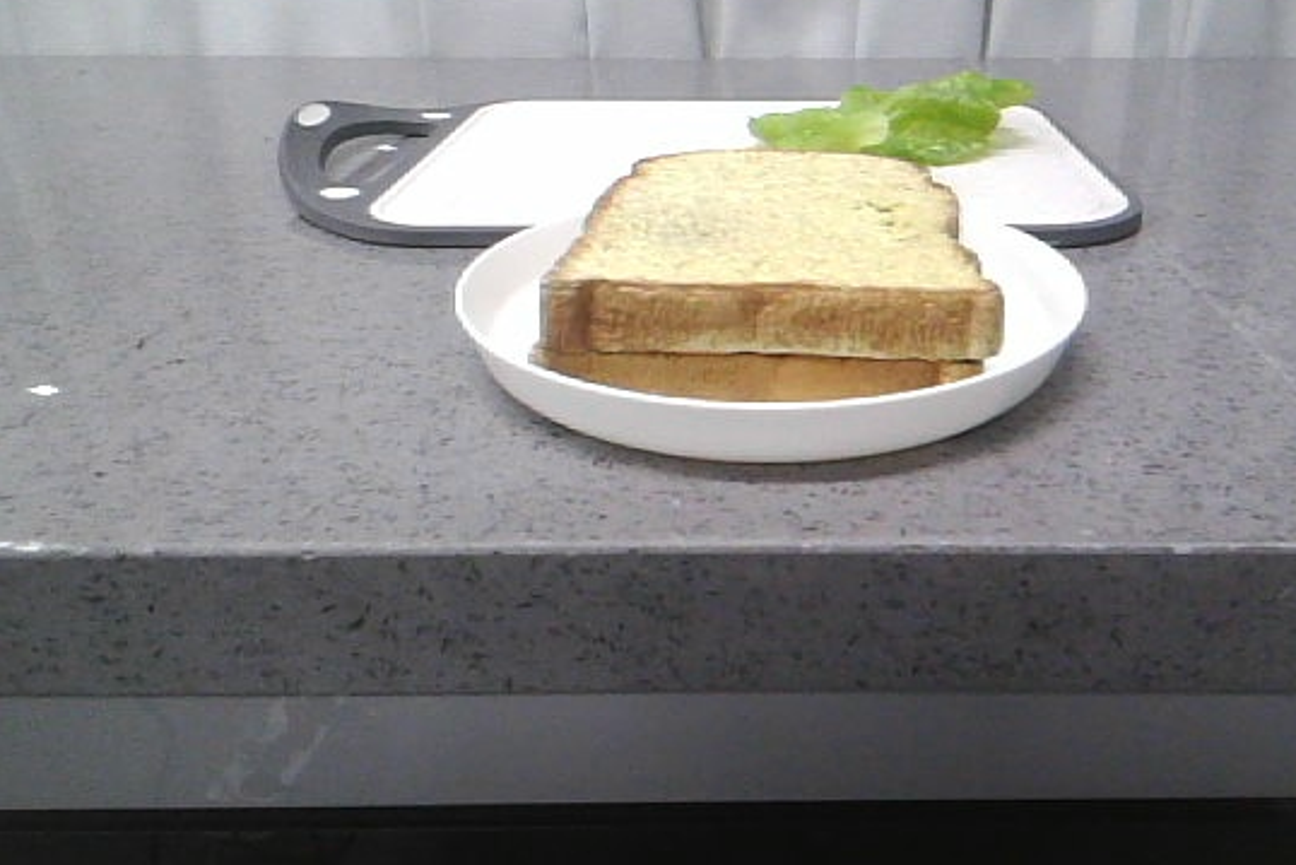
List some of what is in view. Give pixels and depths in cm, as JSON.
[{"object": "green lettuce leaf", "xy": [931, 121], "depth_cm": 54.5}, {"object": "white round plate", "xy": [507, 287], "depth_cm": 37.8}]
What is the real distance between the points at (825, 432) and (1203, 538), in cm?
8.7
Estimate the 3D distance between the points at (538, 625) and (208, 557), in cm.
7.3
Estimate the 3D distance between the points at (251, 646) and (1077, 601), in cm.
18.6
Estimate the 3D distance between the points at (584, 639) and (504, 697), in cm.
4.5
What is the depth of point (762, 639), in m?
0.27
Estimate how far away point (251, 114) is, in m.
0.88
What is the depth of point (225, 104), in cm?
87.5
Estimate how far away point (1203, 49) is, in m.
0.84
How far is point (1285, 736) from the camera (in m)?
0.31
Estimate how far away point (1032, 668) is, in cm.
27.2
